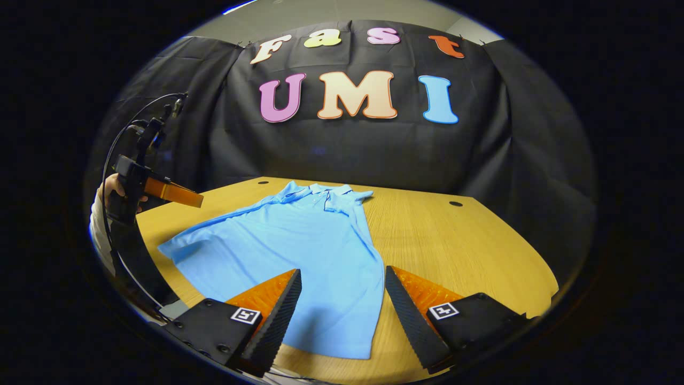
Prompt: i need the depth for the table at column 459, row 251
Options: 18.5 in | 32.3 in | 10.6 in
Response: 10.6 in

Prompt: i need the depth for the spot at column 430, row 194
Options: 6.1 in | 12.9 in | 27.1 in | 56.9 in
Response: 27.1 in

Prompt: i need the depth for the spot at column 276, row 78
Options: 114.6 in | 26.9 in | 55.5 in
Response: 26.9 in

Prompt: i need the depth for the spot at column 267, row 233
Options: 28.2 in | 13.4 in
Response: 13.4 in

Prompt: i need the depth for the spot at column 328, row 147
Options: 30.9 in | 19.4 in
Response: 30.9 in

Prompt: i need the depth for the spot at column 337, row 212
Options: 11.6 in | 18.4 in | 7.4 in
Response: 18.4 in

